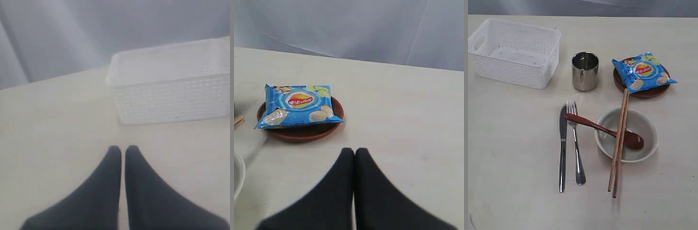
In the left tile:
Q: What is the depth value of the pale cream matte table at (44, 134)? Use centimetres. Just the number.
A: 46.6
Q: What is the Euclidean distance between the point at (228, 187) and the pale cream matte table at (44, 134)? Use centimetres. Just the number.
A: 32.9
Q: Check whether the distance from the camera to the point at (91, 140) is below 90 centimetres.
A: yes
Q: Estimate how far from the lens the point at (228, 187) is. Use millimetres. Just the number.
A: 293
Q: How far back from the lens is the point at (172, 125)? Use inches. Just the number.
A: 15.9
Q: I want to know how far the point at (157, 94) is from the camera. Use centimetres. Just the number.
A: 37.6
